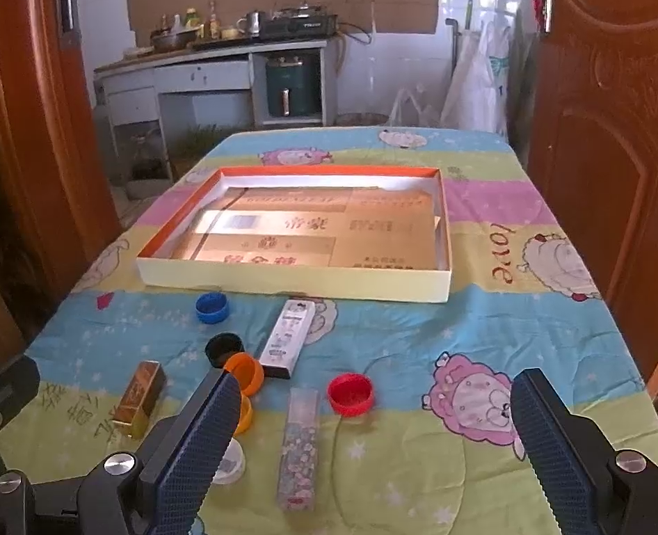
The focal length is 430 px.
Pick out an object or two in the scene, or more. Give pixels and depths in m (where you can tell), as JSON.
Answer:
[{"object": "kitchen counter", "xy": [220, 62], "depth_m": 1.726}, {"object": "white box", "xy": [288, 328], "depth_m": 0.335}, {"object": "clear speckled box", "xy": [298, 450]}, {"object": "shallow box lid", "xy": [297, 282], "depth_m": 0.374}, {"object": "gold box", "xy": [140, 398], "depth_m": 0.276}, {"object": "cartoon sheep cloth", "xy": [478, 410], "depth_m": 0.265}]

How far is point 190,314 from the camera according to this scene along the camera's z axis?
37.2 cm

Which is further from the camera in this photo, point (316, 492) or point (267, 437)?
point (267, 437)

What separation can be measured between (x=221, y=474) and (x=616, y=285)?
0.791m

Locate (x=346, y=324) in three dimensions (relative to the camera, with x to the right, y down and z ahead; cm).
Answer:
(1.4, 4.6, 34.7)

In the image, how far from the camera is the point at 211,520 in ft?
0.701

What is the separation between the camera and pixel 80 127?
1.369 feet

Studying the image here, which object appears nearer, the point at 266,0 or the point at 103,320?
the point at 103,320

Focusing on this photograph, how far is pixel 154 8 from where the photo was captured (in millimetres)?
2058

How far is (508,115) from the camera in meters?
1.618

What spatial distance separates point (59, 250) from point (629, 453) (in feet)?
1.648

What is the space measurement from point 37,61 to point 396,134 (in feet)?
2.000

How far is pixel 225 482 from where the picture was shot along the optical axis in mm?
234

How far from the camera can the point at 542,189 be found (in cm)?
109.2

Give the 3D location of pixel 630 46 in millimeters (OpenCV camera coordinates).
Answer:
(536, -407, 561)

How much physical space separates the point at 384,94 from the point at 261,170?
6.047ft

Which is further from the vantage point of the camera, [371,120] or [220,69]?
[371,120]

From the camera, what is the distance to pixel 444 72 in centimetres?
206.4
